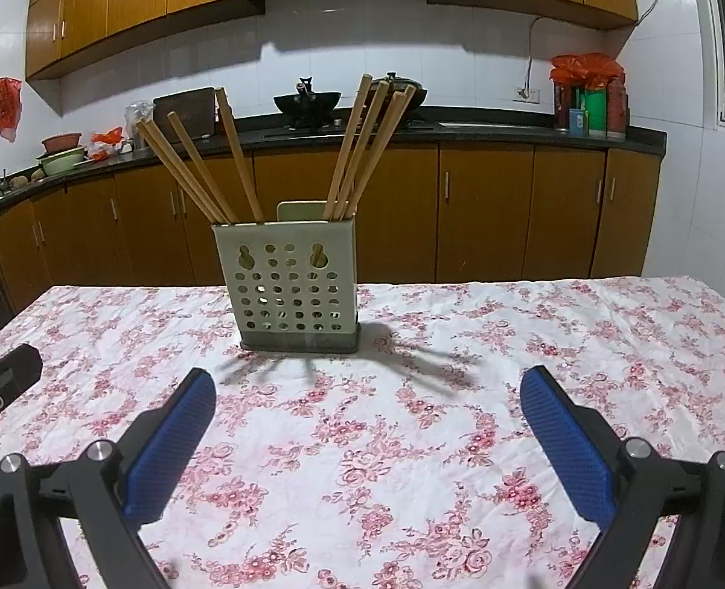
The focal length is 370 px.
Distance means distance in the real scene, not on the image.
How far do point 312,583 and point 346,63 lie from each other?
6.763ft

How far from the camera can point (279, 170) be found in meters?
1.427

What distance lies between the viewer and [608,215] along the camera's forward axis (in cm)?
144.7

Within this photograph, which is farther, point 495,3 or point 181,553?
point 495,3

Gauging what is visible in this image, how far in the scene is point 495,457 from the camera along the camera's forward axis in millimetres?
252

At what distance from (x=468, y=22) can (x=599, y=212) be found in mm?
1224

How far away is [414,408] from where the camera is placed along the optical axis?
1.014 ft

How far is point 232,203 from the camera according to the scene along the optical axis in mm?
1493

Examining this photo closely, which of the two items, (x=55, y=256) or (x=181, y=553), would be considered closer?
(x=181, y=553)

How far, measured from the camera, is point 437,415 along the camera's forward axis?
0.981ft

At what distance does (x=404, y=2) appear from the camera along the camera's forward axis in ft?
4.975

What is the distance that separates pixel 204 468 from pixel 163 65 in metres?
2.317

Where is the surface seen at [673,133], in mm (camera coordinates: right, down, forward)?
(1481, -731, 1164)

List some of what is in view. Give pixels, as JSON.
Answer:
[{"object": "floral tablecloth", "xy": [552, 359]}]

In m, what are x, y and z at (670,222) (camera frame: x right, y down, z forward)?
(1.489, -0.319, 1.310)

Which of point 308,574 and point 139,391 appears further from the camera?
point 139,391

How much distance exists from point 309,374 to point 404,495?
16.0 centimetres

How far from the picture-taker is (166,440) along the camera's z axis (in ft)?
0.262
